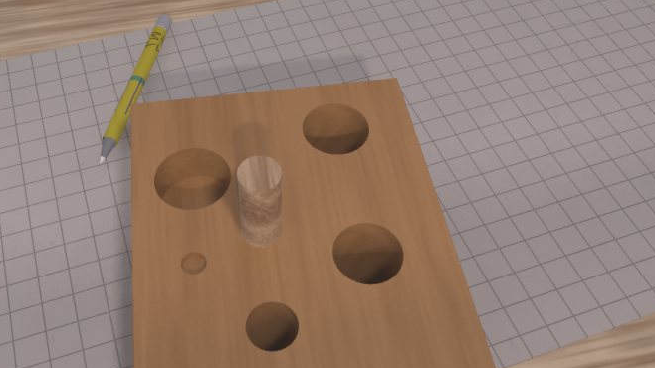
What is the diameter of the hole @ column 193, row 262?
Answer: Roughly 1 centimeter
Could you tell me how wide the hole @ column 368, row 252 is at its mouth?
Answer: Roughly 3 centimeters
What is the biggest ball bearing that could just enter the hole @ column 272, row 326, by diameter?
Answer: Roughly 2 centimeters
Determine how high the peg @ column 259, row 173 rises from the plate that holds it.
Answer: Roughly 4 centimeters
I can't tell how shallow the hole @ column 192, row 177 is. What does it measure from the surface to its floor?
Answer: Roughly 2 centimeters
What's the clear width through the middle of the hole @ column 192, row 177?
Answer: Roughly 3 centimeters
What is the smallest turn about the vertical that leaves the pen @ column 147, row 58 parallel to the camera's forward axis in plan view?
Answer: Roughly 5 deg
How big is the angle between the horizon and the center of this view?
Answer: Roughly 54 deg
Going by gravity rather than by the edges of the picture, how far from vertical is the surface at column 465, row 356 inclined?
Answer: Roughly 90 deg
